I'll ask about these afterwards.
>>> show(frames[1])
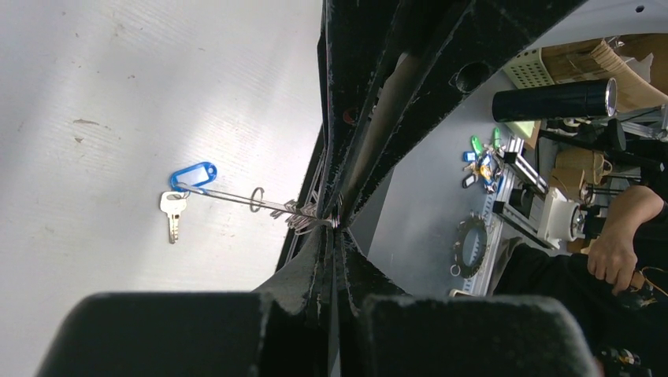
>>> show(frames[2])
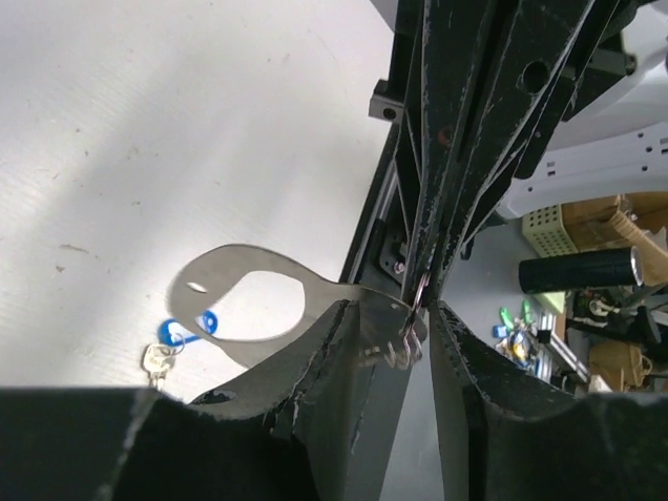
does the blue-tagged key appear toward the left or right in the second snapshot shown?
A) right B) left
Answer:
B
